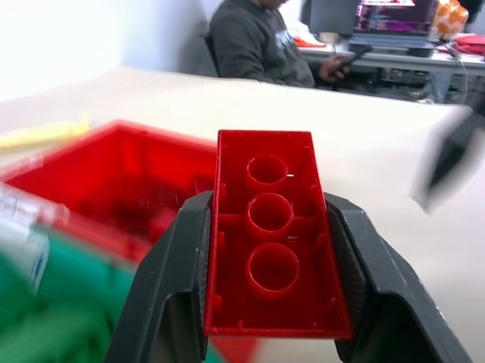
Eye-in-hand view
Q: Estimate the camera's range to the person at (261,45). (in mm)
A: around 955mm
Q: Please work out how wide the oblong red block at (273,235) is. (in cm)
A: around 3.1cm
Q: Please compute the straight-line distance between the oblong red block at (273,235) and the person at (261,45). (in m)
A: around 0.985m
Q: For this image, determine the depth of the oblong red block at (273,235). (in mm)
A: around 82mm
